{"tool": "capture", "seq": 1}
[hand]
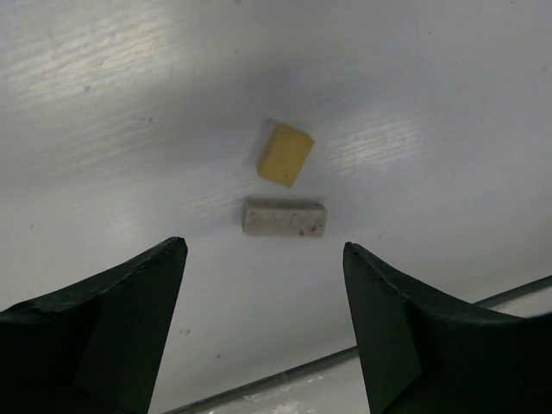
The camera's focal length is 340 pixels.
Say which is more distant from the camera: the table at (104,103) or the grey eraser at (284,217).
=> grey eraser
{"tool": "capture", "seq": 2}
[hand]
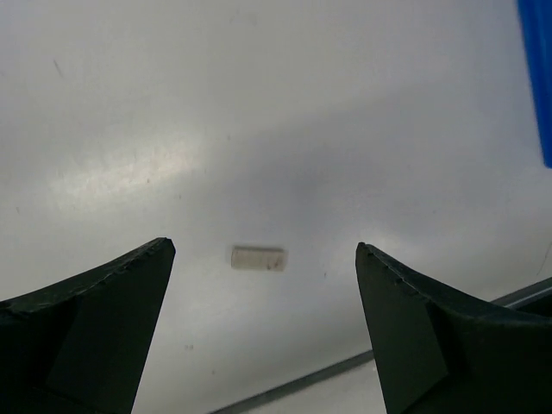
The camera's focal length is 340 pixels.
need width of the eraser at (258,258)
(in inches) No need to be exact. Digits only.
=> 1
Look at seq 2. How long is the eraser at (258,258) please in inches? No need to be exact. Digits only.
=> 2
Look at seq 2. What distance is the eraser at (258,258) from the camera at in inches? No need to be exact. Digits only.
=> 14
